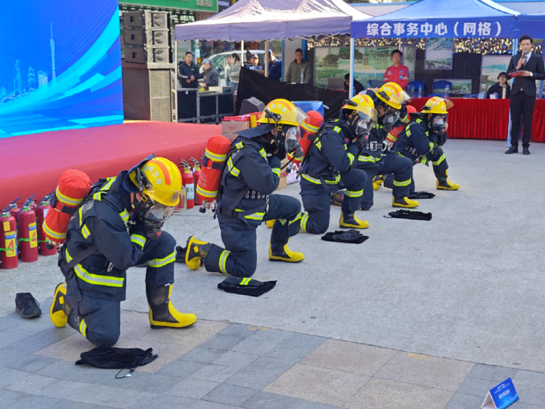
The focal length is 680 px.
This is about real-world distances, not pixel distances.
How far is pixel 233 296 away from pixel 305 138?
8.31 feet

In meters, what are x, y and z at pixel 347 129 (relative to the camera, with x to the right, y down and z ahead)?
(0.84, -0.84, 7.61)

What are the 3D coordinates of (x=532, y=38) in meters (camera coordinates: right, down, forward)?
(5.12, -3.27, 13.33)

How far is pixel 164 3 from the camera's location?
28094mm

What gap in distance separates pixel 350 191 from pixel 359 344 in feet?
11.3

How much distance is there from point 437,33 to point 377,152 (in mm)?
6296

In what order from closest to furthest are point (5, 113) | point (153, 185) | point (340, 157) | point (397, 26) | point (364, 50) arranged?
point (153, 185)
point (340, 157)
point (5, 113)
point (397, 26)
point (364, 50)

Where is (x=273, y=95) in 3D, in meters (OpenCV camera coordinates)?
(0.03, -2.85, 17.66)

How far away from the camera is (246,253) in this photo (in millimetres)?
6098

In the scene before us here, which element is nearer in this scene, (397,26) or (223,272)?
(223,272)

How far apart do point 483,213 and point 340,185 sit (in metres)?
2.16

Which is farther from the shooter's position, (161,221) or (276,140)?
(276,140)

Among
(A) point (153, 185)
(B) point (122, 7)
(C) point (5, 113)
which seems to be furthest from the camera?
(B) point (122, 7)

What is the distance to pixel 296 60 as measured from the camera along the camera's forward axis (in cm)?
1866

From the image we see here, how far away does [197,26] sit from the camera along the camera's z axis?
55.8ft

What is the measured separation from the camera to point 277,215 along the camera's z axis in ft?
21.4

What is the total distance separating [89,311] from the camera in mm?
4637

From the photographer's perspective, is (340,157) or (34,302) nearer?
(34,302)

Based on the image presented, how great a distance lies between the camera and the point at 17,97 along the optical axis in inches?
431

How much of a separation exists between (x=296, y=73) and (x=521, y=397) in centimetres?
1544

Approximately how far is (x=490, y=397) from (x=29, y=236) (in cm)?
467

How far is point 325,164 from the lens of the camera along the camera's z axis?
7.61 meters

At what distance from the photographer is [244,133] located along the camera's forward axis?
5.97 metres
